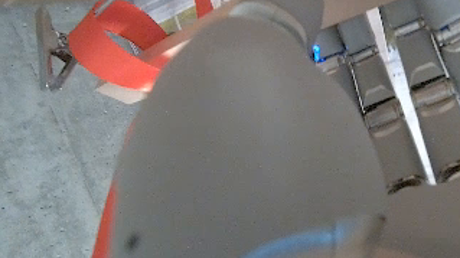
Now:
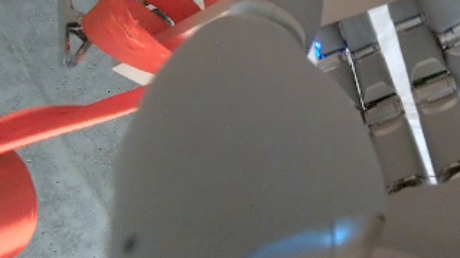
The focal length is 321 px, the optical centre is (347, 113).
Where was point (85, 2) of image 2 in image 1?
hidden
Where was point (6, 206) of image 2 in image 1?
moved
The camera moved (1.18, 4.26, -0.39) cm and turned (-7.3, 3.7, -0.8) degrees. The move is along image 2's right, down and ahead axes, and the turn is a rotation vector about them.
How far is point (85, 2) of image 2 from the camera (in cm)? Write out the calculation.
Same point in image 1: hidden, so can't triangulate
Depth ≈ 79.4 cm
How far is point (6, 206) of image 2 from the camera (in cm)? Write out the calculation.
Same point in image 1: it moved, so can't triangulate
Depth ≈ 20.5 cm
